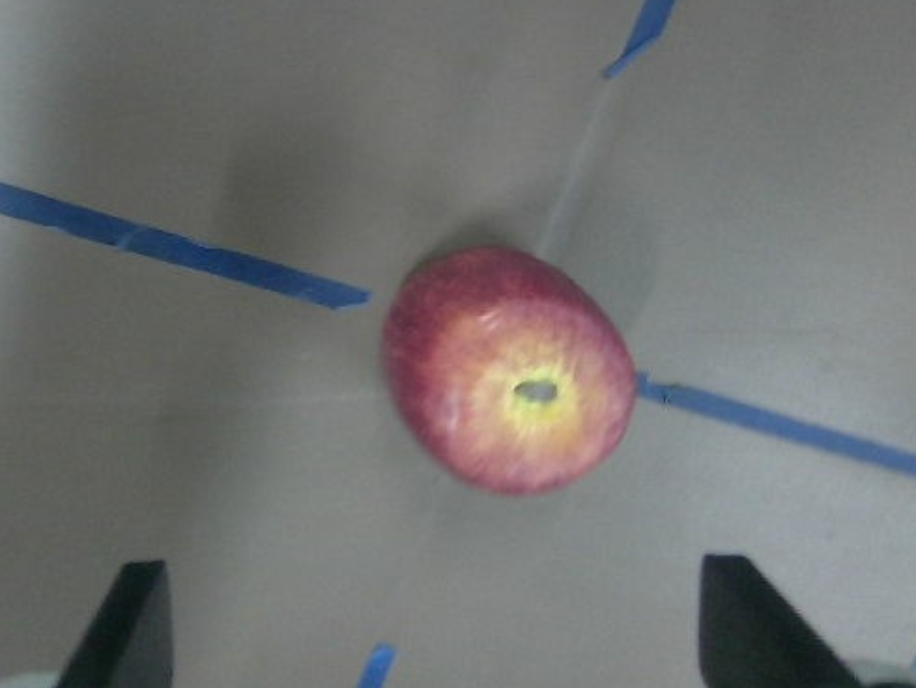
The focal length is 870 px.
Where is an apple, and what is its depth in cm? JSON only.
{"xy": [509, 369], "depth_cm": 23.9}
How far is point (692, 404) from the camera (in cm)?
29.9
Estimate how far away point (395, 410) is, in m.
0.284
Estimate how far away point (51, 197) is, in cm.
25.0
